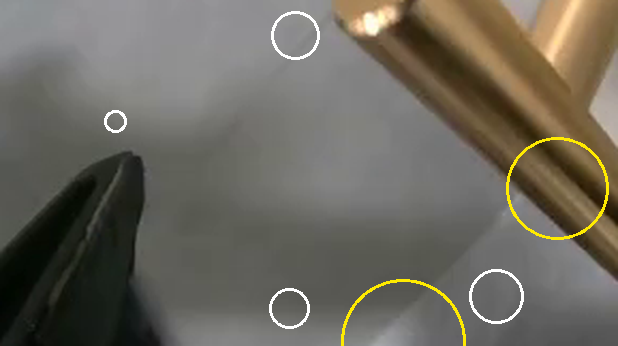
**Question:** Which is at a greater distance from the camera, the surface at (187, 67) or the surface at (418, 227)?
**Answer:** The surface at (418, 227).

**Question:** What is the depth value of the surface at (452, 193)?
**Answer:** 79.6 cm.

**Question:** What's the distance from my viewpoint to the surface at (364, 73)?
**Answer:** 66.9 cm.

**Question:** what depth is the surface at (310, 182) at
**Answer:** 74.0 cm.

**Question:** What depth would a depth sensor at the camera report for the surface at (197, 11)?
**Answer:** 57.2 cm.

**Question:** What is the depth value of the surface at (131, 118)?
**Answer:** 63.4 cm.

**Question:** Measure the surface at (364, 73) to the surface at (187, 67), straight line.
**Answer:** 16.7 cm.

